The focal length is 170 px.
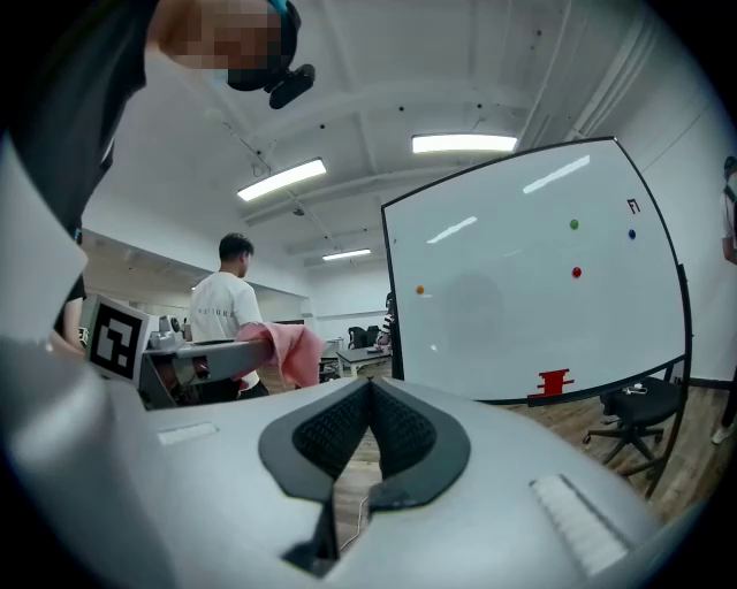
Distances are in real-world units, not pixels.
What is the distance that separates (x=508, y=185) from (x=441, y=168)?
2.609 m

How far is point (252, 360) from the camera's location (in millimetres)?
161

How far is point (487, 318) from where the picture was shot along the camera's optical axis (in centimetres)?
50.2

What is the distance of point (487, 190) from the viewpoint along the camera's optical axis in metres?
0.513

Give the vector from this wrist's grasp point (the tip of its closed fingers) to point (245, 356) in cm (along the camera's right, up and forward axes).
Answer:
(-12.2, -1.3, 4.9)

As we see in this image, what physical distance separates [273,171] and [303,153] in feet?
2.026

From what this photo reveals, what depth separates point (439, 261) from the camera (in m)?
0.615

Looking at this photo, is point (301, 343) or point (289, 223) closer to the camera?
point (301, 343)

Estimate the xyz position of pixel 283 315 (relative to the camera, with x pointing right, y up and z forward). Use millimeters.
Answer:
(-2581, -692, 4978)

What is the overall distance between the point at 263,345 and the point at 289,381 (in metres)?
0.057

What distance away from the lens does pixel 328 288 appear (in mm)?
5329

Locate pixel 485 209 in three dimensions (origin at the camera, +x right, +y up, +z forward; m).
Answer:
(0.417, 0.298, 0.520)

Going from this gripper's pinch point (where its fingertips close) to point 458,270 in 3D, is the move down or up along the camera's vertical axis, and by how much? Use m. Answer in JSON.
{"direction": "up", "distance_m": 0.131}

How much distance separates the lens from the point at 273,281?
3.977 meters

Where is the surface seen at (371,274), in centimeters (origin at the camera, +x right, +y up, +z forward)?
(8.0, 55.7, 513.0)

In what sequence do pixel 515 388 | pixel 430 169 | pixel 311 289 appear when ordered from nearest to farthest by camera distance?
pixel 515 388 → pixel 430 169 → pixel 311 289

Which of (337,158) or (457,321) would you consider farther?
(337,158)

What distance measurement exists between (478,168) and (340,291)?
4.908 meters

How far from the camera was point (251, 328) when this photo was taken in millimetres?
177

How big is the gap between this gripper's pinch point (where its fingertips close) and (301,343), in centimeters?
12.7

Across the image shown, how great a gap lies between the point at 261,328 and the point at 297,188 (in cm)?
335.0

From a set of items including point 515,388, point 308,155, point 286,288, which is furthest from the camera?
point 286,288

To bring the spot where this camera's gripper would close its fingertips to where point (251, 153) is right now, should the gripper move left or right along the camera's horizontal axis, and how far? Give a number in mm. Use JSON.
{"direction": "left", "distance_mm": 1263}

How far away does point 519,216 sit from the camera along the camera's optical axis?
0.447m

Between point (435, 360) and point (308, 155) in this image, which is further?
point (308, 155)

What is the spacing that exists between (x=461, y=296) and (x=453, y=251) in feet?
0.542

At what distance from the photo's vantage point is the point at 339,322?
17.040ft
